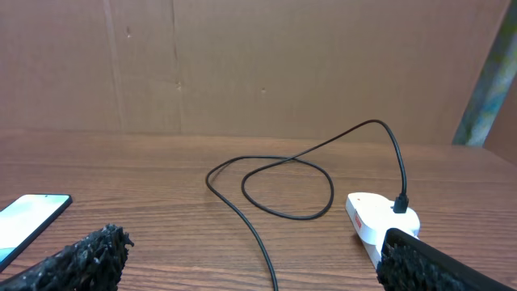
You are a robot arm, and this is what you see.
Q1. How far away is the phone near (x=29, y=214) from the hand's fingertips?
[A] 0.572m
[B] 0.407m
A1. B

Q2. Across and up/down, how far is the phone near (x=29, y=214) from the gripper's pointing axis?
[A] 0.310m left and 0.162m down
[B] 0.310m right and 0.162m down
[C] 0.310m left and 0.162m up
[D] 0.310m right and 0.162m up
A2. A

